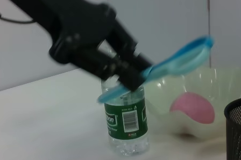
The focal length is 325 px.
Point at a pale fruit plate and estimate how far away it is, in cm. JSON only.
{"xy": [230, 85], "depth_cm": 57.5}
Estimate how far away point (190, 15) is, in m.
0.659
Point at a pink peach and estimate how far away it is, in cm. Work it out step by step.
Location: (192, 108)
Opposite edges: (176, 99), (214, 114)
Apparent span = √((214 − 176)² + (114 − 99)²) = 41 px
True span ≈ 5.9 cm
Depth = focal length × true span / apparent span = 325 × 5.9 / 41 = 46.8 cm
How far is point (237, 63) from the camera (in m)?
0.590
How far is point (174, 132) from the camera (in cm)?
50.5
